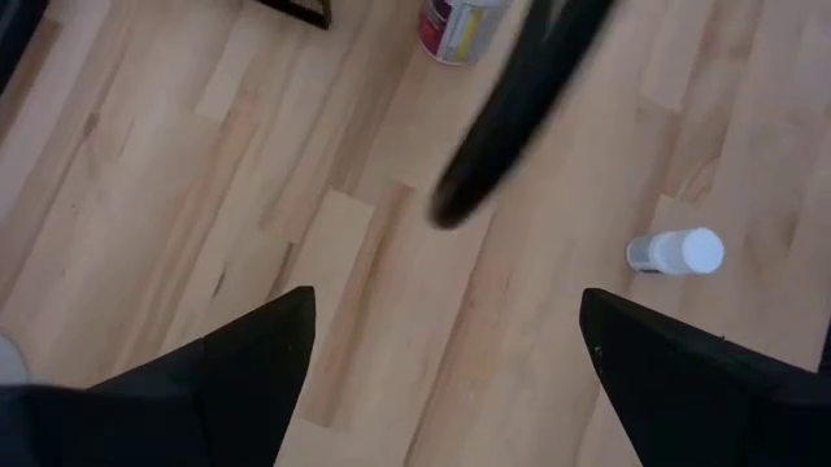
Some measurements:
How wide is the small white bottle at (675,253), so I know how far to open the claw?
Options: 2.5 inches | 0.7 inches | 1.3 inches
=> 1.3 inches
How far away from the viewer does the small white bottle at (675,253) sit?
Options: 17.9 inches | 12.3 inches
=> 12.3 inches
